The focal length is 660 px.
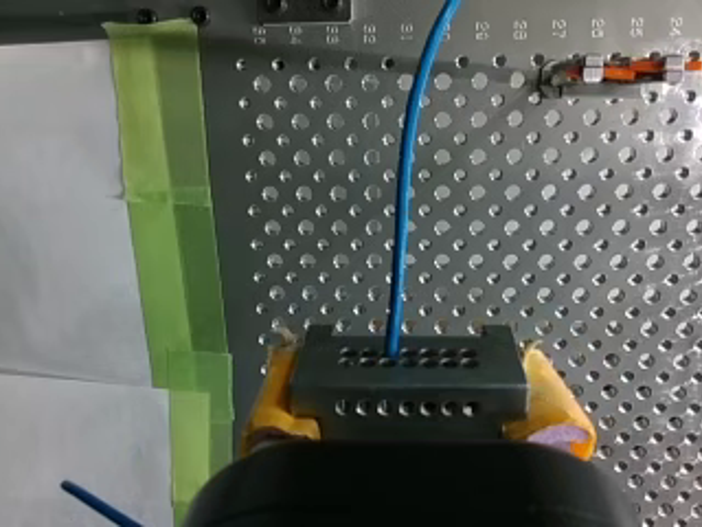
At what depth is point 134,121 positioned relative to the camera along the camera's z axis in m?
0.389

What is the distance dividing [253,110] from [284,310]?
0.386 ft

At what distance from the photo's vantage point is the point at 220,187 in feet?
1.283

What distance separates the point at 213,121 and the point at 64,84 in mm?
87

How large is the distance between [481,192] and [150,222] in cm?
19.6

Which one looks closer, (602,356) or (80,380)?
(602,356)

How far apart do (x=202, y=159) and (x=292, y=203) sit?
2.23 inches

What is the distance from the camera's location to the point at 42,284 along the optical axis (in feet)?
1.388

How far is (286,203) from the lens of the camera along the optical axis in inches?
15.26

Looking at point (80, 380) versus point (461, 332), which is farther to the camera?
point (80, 380)

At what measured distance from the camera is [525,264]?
376 mm

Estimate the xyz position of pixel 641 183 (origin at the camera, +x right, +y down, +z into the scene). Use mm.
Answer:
(160, -44, 356)

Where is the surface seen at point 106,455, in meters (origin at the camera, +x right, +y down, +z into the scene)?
(-0.162, 0.128, 0.451)

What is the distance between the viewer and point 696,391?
0.381 metres

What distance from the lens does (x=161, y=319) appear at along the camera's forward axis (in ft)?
1.367

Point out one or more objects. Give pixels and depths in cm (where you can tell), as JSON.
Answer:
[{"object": "perforated table", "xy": [641, 273], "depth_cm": 36.8}, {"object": "grey connector", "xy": [409, 374]}]

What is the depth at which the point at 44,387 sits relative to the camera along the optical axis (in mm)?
443

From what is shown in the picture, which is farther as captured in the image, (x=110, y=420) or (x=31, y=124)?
(x=110, y=420)
